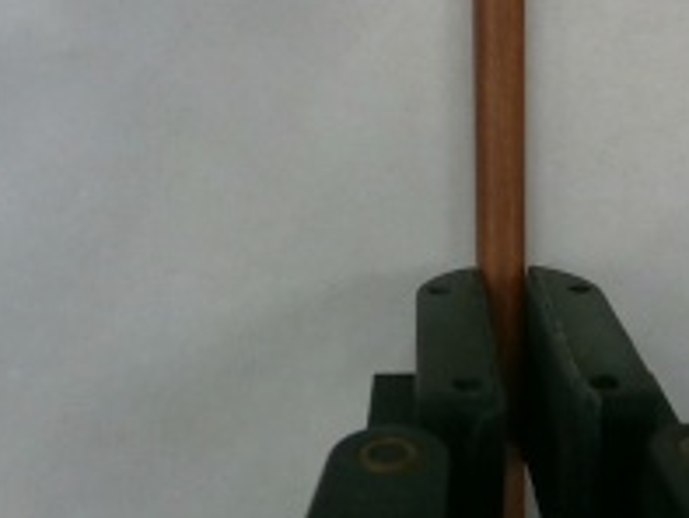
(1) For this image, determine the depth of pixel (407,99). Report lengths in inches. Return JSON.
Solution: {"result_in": 4.3}
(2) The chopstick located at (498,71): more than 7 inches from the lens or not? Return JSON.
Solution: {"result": false}
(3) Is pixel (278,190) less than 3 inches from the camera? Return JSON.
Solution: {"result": false}
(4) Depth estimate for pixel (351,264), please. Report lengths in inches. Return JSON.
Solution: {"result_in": 4.4}
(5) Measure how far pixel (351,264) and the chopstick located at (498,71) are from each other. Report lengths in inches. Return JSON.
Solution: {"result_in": 1.4}
